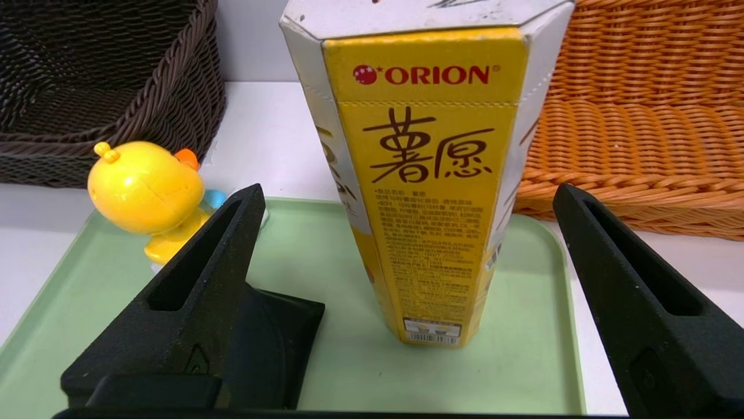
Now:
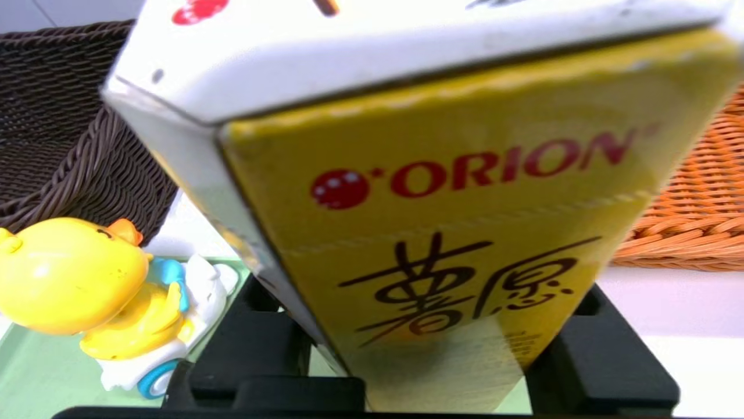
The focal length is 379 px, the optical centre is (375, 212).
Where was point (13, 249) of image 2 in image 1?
[113, 159]
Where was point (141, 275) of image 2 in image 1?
[199, 195]
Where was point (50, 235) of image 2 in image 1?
[139, 152]
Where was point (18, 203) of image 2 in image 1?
[98, 131]
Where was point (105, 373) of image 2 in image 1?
hidden
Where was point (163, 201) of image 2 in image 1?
[201, 147]
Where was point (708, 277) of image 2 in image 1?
[663, 239]
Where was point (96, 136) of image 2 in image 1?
[159, 82]
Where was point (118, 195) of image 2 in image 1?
[170, 136]
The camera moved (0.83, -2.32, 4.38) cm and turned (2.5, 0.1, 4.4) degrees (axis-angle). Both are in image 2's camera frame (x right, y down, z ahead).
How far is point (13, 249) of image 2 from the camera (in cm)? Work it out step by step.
Same point in image 1: (113, 159)
Lens distortion: small
Corrected for the turn = (113, 159) rotated by (-2.5, -0.1, -4.4) degrees = (110, 196)
Parallax in x = 110 - 13 = 97 px
Pixels from centre = 110 - 375 = -265 px
Depth = (focal length * move right - pixels from centre * move ahead) / parallax = (379 * 0.83 - (-265) * 4.38) / 97 = (314.57 - (-1160.7)) / 97 = 1475.27 / 97 = 15.2 cm
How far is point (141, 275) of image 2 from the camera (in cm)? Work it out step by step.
Same point in image 1: (199, 195)
Lens distortion: small
Corrected for the turn = (199, 195) rotated by (-2.5, -0.1, -4.4) degrees = (198, 225)
Parallax in x = 198 - 141 = 57 px
Pixels from centre = 198 - 375 = -177 px
Depth = (focal length * move right - pixels from centre * move ahead) / parallax = (379 * 0.83 - (-177) * 4.38) / 57 = (314.57 - (-775.26)) / 57 = 1089.83 / 57 = 19.1 cm
